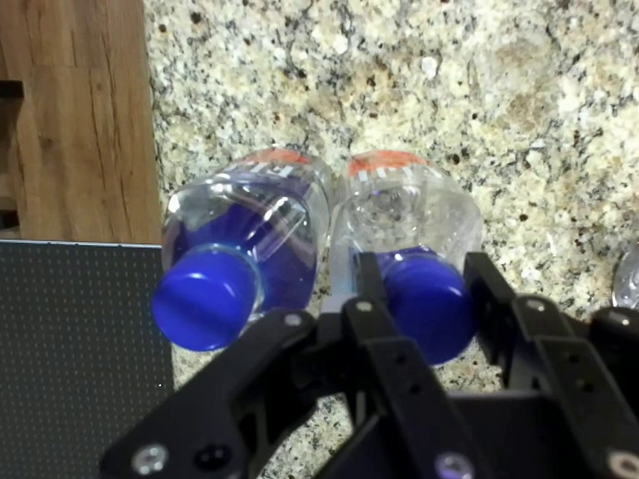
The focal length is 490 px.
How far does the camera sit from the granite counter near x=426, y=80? 29.6 centimetres
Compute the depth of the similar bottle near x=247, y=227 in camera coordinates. 18.0 centimetres
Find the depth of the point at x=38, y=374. 142.0 centimetres
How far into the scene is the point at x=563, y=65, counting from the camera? 28.7 centimetres
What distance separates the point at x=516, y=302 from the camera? 13.2 centimetres
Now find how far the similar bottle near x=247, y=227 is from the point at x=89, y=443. 157.3 centimetres
